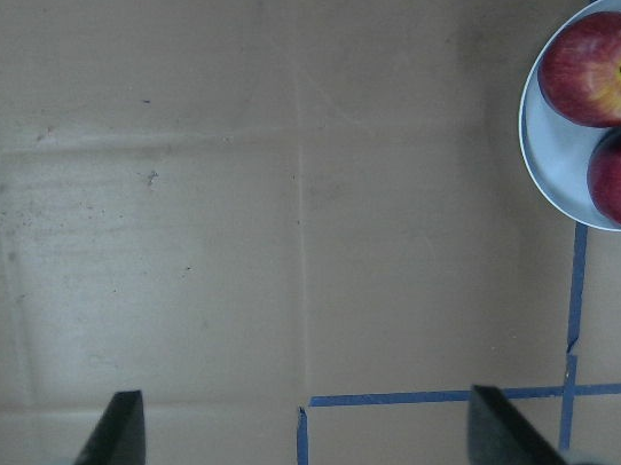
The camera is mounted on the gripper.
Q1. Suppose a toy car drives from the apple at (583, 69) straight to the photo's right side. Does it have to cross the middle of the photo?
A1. no

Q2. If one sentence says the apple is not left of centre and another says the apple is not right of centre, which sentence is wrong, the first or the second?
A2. the second

